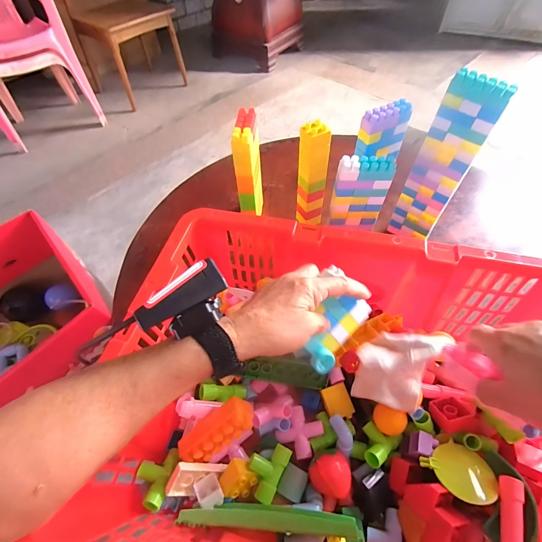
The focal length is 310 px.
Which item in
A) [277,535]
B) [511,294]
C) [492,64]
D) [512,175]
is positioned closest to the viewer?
[277,535]

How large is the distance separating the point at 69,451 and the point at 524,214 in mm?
1630

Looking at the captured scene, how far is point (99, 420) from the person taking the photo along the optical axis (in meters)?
0.208

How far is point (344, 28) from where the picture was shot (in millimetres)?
2239

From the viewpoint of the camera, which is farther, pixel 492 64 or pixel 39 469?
pixel 492 64

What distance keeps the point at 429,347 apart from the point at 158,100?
2064mm

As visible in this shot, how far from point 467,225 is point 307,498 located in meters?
0.534

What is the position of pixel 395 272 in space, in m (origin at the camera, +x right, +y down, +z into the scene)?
(0.156, 0.002, 0.379)

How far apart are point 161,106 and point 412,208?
1.761 m

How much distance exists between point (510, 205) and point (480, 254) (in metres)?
1.284

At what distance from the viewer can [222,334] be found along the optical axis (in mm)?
237

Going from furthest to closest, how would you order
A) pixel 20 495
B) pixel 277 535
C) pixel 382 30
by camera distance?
pixel 382 30 > pixel 277 535 > pixel 20 495

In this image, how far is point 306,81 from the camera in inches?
76.75

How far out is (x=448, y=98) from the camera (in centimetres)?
38.4

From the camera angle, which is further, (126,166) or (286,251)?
(126,166)

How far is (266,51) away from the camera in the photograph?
1917mm

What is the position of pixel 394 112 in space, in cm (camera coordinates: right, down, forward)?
(16.4, -21.1, 40.7)

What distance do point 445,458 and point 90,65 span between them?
2356mm

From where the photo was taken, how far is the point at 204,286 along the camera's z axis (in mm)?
236

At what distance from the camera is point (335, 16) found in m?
2.210

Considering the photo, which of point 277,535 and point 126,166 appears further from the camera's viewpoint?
point 126,166

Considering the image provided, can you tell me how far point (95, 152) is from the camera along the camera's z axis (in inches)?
62.77

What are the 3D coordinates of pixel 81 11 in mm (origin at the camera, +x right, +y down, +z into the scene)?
(-980, -1342, 1622)
